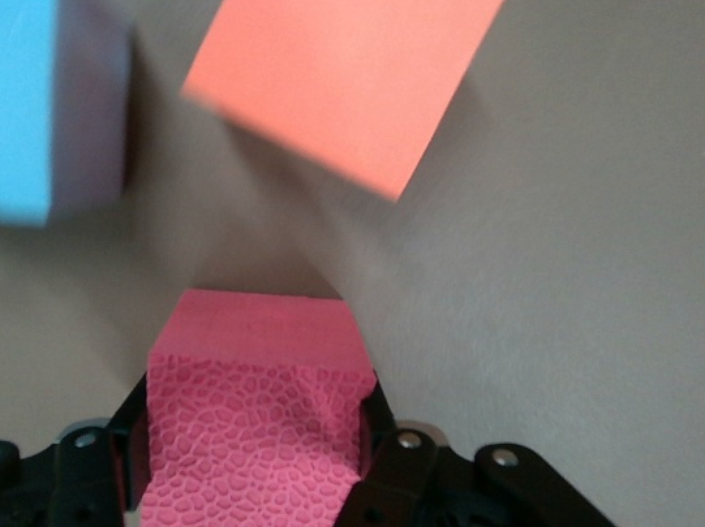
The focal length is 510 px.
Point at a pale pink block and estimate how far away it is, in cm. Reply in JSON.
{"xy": [259, 378], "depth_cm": 12.8}
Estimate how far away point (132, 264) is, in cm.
18.7
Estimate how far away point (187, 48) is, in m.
0.177
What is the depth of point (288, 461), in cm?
13.1
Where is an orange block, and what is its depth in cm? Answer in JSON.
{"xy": [359, 9], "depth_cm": 11.8}
